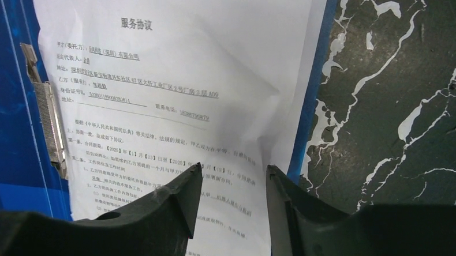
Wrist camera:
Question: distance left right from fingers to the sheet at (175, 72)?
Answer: Approximately 4.4 centimetres to the left.

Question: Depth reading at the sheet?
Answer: 19.0 centimetres or so.

